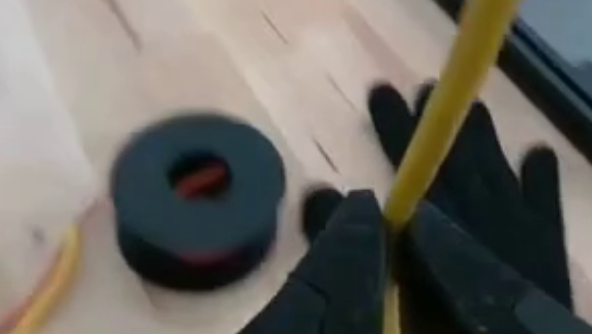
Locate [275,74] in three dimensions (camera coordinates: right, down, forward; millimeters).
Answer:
(-10, -49, 346)

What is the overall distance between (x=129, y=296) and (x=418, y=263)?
19.8cm

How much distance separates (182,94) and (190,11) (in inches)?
2.50

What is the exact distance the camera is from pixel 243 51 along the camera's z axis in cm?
35.3

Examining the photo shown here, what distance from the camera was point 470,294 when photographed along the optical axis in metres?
0.072

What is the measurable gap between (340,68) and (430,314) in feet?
0.931

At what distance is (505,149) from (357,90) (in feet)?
0.270

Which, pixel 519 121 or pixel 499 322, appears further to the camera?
pixel 519 121

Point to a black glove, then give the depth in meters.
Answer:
(479,182), 0.297 meters

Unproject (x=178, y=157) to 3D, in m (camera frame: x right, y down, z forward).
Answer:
(-0.046, -0.004, 0.264)

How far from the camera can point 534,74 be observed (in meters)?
0.351

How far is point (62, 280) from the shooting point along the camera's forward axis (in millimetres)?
263

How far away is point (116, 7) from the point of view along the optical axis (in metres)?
0.361

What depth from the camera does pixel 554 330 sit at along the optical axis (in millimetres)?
64

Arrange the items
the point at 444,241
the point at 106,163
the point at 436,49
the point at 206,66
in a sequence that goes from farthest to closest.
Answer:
the point at 436,49 > the point at 206,66 > the point at 106,163 > the point at 444,241

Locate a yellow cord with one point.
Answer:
(403, 200)

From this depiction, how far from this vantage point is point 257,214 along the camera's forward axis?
0.830 feet

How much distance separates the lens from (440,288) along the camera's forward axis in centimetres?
7.6

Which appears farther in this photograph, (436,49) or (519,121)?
(436,49)
